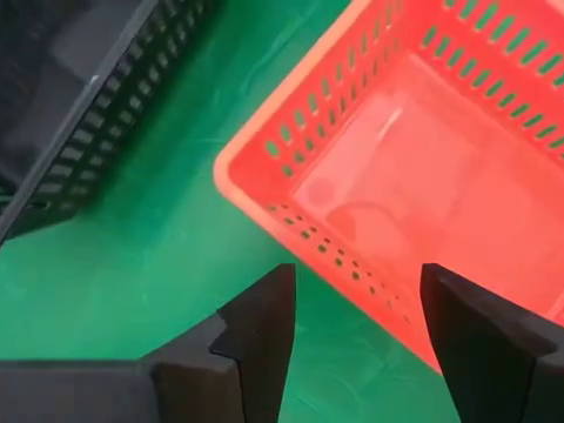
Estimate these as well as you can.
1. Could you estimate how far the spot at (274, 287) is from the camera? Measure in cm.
Looks like 8.6 centimetres.
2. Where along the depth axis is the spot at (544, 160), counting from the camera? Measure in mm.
It's about 161 millimetres away.
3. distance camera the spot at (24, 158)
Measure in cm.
I'd say 17.7 centimetres.
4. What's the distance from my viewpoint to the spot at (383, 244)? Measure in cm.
Its depth is about 16.4 centimetres.
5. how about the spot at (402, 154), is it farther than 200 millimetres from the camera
No.
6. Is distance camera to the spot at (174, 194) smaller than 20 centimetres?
Yes.
